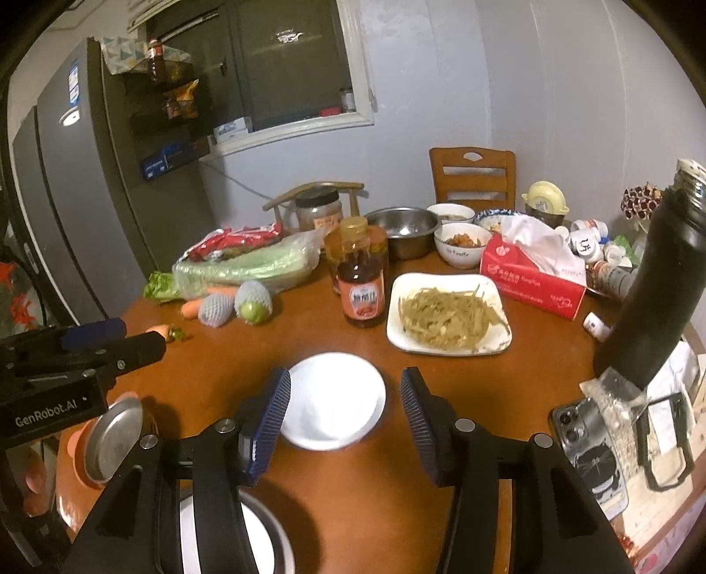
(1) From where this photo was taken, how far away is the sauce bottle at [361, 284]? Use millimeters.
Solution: 339
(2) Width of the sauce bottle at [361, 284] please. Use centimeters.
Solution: 6.0
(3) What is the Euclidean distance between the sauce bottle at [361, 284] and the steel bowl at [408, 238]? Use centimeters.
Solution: 17.9
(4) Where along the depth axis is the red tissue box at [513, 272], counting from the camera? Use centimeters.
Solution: 35.2
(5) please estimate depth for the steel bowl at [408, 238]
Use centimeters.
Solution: 46.5
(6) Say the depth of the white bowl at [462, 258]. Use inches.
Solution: 17.1
